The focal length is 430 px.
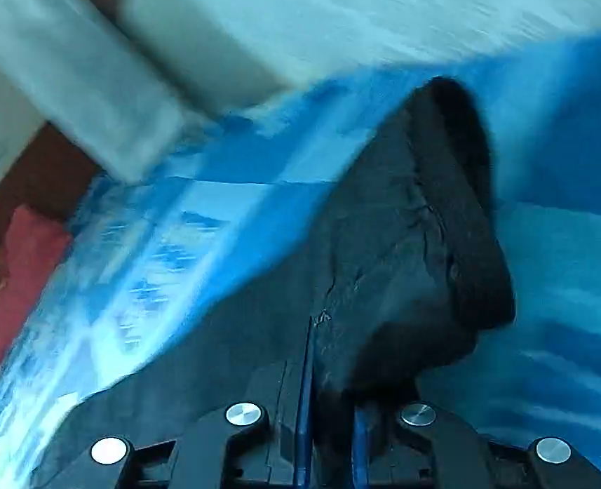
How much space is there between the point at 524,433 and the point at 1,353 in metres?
1.513

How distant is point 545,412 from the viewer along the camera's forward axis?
10.7 cm

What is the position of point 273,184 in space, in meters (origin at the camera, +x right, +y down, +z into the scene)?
(-0.023, -0.049, 0.354)

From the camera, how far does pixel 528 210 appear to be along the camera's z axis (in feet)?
0.507

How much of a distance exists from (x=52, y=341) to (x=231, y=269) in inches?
21.47

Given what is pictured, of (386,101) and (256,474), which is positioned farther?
(386,101)

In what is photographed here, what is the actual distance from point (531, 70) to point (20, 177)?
1.855 metres

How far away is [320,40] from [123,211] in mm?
620

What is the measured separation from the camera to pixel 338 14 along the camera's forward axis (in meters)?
0.329

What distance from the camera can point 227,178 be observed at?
456 mm

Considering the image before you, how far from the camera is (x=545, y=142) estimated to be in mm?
165

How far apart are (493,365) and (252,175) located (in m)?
0.314

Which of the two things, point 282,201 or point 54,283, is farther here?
point 54,283

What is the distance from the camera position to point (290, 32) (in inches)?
15.36

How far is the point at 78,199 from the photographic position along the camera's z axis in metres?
1.603

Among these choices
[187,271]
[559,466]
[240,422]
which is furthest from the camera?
[187,271]

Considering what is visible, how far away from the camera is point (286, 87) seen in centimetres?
48.0

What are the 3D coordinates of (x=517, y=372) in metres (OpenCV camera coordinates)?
(0.068, 0.042, 0.121)

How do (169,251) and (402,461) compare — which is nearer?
(402,461)

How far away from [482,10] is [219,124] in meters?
0.431

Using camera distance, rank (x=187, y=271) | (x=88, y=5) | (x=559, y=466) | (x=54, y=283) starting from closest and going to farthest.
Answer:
1. (x=559, y=466)
2. (x=187, y=271)
3. (x=88, y=5)
4. (x=54, y=283)

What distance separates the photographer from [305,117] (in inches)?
15.56

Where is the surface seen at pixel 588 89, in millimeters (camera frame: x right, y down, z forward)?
(133, -72, 159)
